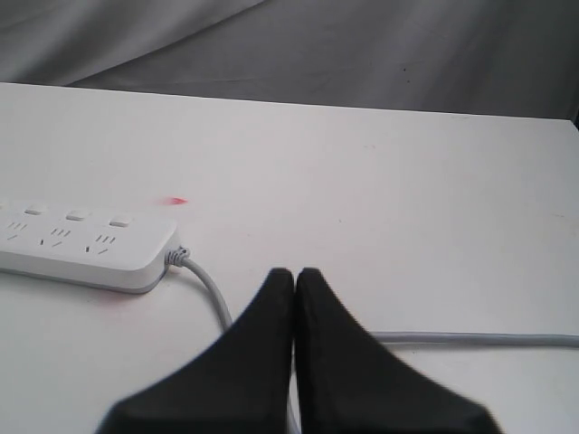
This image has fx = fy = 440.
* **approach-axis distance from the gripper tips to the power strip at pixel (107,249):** 21.7 cm
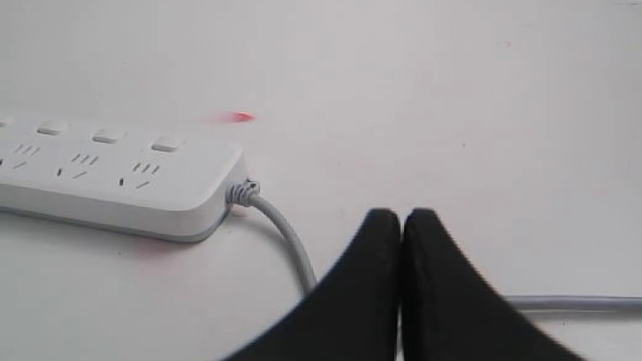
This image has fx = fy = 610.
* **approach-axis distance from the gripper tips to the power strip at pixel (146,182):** 21.7 cm
